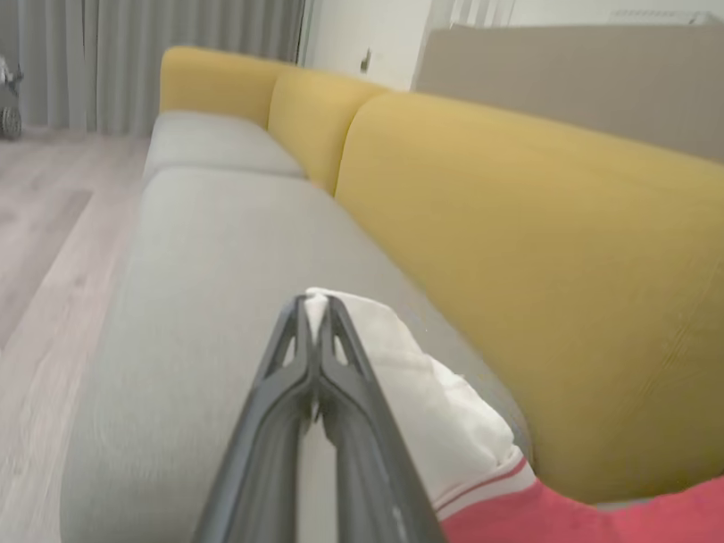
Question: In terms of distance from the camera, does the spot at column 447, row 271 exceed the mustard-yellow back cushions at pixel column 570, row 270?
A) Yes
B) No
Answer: A)

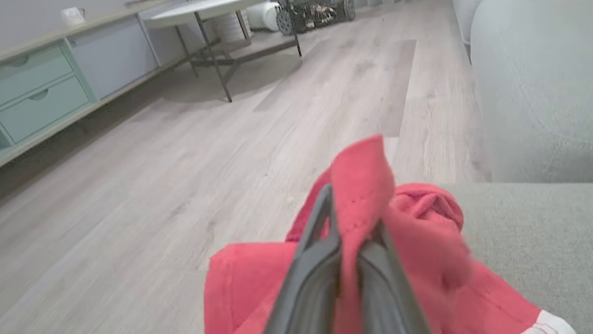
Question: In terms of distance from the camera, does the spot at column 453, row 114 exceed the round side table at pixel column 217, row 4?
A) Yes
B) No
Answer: B)

